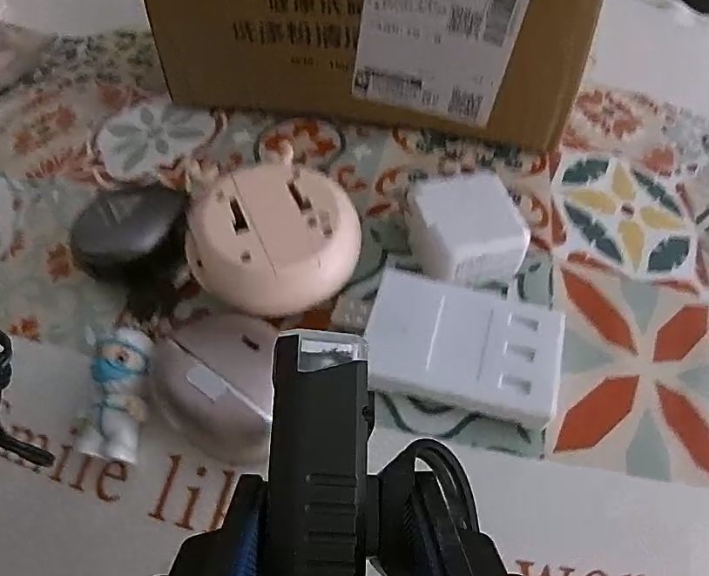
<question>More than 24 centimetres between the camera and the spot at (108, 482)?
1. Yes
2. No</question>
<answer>2</answer>
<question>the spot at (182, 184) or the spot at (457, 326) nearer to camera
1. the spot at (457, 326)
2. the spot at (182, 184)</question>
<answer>1</answer>
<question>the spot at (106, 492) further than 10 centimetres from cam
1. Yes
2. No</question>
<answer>1</answer>
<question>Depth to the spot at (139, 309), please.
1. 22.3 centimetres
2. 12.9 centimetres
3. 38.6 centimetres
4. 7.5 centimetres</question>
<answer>1</answer>
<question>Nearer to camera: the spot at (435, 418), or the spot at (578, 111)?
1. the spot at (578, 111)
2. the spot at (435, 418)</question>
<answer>2</answer>
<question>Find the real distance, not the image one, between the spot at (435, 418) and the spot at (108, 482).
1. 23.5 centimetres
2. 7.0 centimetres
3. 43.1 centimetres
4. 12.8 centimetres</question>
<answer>4</answer>
